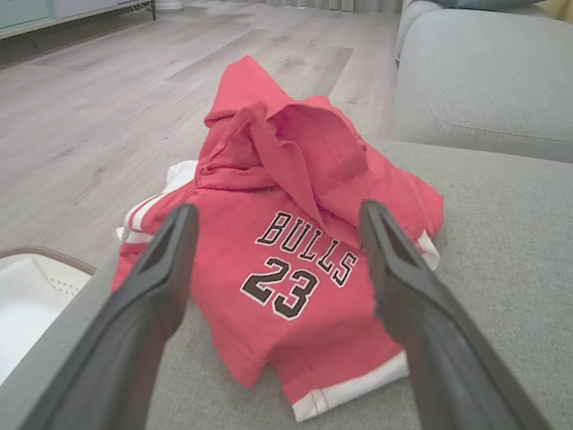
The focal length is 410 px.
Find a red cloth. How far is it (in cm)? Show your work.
Position in the image: (292, 171)
Edges: (218, 352), (361, 137)
Size in pixels = sqrt((361 - 218)^2 + (352 - 137)^2) = 258 px
Physical size: about 14.3 cm
Distance = focal length * physical size / size in pixels = 410 * 14.3 / 258 = 22.7 cm
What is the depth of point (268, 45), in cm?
242.6
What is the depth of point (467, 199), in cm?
36.5
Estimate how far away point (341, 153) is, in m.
0.239
